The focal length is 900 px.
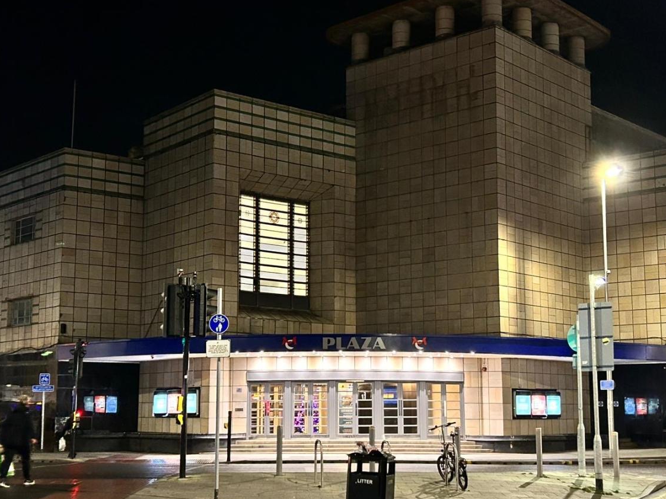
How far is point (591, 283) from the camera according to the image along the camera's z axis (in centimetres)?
2338

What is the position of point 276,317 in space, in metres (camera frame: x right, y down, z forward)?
(-2.69, 3.21, 42.45)

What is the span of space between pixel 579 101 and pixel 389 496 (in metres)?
37.4

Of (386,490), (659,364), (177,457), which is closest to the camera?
(386,490)

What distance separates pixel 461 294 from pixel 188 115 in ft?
50.7

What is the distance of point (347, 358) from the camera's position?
37968 millimetres

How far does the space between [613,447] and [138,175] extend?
30584 millimetres

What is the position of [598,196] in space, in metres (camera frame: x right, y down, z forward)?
(13.26, -2.65, 44.86)

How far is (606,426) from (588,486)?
960 inches

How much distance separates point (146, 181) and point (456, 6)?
18050 millimetres

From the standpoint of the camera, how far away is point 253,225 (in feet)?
143

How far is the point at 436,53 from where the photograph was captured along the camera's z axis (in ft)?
145

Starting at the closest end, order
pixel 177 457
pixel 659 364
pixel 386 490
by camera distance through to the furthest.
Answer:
1. pixel 386 490
2. pixel 177 457
3. pixel 659 364

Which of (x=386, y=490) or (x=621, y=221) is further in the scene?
(x=621, y=221)

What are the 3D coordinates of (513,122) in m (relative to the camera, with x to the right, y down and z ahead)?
(8.52, -5.99, 42.44)

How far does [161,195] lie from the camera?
44.0 m

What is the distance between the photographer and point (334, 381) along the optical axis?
125 ft

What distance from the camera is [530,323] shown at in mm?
41394

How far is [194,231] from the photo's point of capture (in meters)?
41.6

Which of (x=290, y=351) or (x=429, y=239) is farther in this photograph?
(x=429, y=239)

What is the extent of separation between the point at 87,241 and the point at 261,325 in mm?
9619

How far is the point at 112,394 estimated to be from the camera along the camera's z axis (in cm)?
4186

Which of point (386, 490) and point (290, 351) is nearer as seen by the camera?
point (386, 490)
